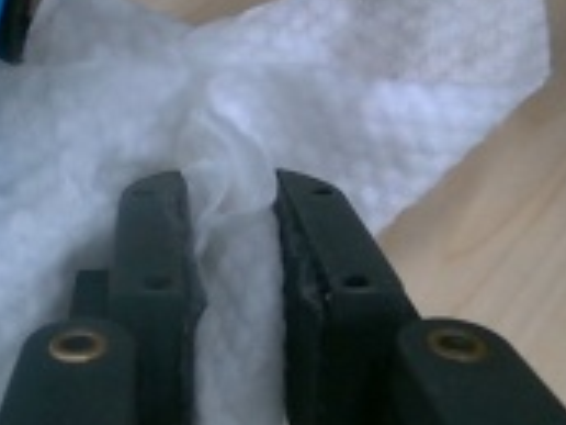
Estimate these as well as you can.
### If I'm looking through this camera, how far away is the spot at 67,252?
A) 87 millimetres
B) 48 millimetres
A

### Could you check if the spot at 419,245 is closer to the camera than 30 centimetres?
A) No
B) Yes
B

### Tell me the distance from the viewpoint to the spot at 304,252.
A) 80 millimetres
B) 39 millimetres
A

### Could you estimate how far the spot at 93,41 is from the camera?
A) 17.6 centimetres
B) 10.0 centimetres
B

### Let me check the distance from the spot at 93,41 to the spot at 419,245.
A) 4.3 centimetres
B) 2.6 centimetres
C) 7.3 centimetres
C

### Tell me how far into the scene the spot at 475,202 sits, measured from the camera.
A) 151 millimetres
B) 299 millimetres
A

